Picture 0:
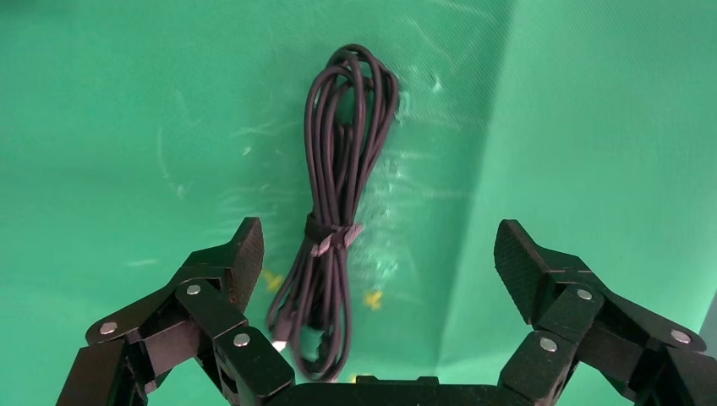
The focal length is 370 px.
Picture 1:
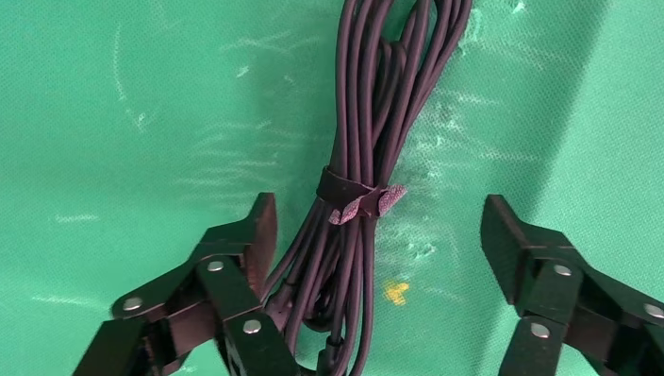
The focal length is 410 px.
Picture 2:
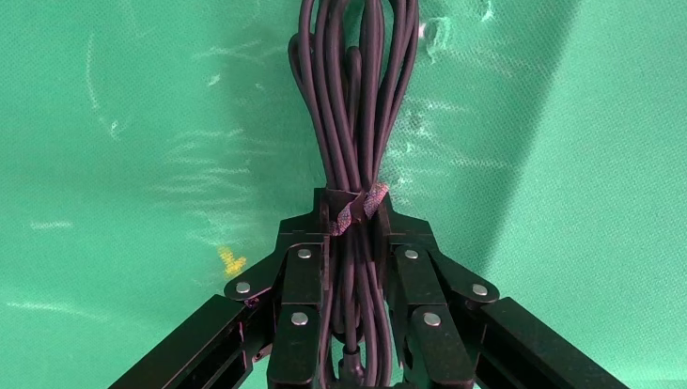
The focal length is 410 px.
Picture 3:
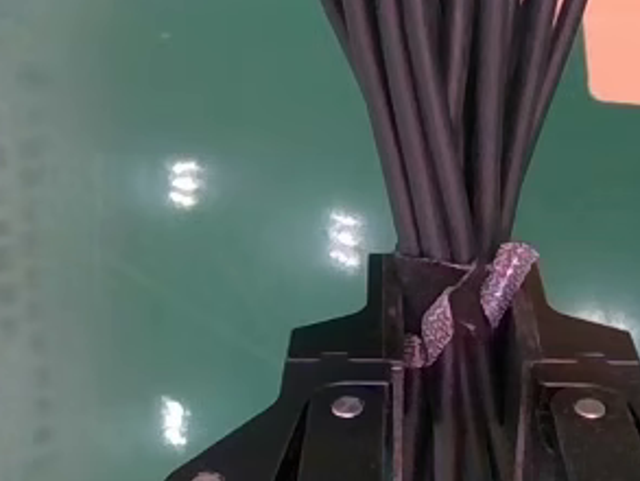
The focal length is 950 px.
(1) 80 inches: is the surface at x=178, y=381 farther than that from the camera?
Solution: no
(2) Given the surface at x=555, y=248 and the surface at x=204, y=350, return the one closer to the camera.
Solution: the surface at x=555, y=248
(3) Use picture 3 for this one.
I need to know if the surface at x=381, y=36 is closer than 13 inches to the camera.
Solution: yes
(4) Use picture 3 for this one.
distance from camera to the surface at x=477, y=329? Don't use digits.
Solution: six inches
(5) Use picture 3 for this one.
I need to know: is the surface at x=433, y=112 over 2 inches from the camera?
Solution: yes
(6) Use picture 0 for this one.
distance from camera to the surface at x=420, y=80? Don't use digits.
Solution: eight inches
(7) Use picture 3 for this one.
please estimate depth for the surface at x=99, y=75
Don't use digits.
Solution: forty-six inches
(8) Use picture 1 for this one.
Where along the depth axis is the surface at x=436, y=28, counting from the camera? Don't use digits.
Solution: six inches
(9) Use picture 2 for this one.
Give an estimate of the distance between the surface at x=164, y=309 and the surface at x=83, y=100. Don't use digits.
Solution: four inches
